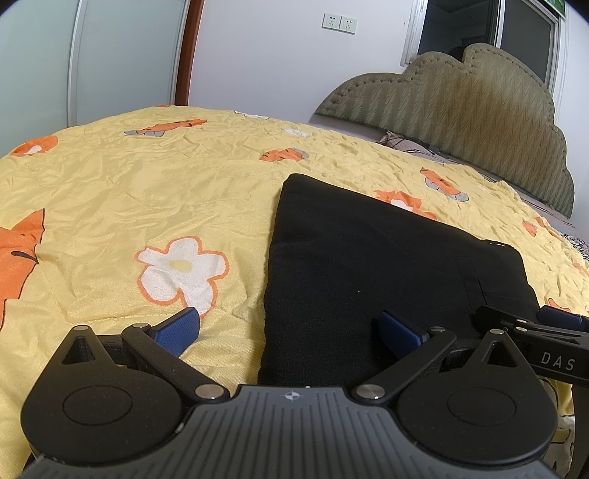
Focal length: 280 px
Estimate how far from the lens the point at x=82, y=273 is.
0.138 m, roughly.

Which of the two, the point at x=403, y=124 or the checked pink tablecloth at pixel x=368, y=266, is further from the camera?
I can't see the checked pink tablecloth here.

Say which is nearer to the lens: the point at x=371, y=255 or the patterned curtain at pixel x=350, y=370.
I don't see the patterned curtain anywhere in the frame.

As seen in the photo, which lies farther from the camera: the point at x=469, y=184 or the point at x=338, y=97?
It would be the point at x=338, y=97.

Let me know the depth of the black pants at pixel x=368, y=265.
Approximately 0.176 m.

